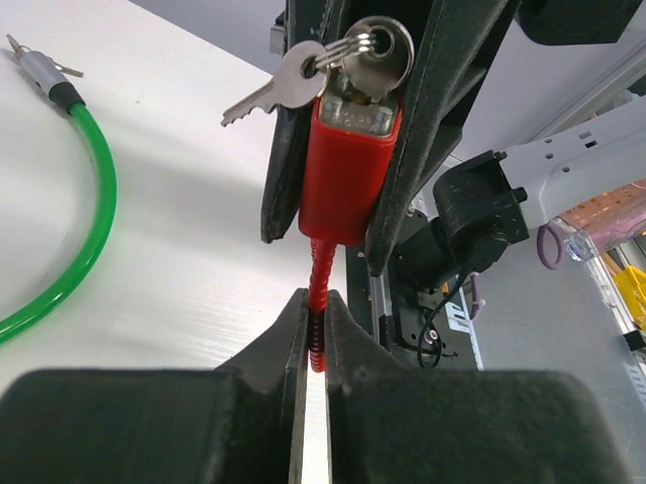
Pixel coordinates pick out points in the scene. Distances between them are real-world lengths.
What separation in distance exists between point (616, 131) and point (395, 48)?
325 millimetres

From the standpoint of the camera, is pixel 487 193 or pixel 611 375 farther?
pixel 611 375

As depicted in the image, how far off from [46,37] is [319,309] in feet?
1.371

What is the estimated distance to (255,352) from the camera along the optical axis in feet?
0.285

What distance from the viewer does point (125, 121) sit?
35.8 cm

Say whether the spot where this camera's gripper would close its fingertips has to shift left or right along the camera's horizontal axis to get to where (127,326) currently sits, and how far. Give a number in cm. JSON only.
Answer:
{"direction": "left", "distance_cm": 13.1}

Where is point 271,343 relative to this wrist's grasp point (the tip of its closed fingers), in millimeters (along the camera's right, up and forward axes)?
(-9, -4, -58)

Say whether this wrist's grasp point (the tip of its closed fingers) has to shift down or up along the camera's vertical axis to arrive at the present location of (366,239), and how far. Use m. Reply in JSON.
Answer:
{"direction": "up", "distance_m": 0.021}

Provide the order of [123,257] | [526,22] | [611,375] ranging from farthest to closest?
[611,375] > [123,257] > [526,22]

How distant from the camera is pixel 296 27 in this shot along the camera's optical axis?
0.089 m

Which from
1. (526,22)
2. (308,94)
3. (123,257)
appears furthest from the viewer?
(123,257)

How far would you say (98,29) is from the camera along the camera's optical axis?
406 millimetres

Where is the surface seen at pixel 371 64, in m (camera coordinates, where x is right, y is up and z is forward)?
(0.010, 0.038, 0.081)

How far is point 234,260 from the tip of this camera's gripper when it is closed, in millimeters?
203

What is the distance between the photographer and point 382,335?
387mm

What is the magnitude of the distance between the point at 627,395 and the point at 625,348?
109 mm

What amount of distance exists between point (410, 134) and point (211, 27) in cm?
56.4

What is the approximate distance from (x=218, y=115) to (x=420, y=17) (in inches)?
14.00

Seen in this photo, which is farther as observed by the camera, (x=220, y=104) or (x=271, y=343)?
(x=220, y=104)

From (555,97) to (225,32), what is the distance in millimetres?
531

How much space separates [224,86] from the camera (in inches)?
18.30

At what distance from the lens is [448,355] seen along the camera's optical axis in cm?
40.0

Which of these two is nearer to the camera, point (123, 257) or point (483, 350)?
point (123, 257)

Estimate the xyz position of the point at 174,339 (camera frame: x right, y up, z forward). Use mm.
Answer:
(-107, -65, 275)

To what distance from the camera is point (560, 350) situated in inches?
20.75

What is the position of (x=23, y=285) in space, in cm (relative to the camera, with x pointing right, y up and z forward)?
(-19.1, -2.4, 24.5)

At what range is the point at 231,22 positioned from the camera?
21.13 inches
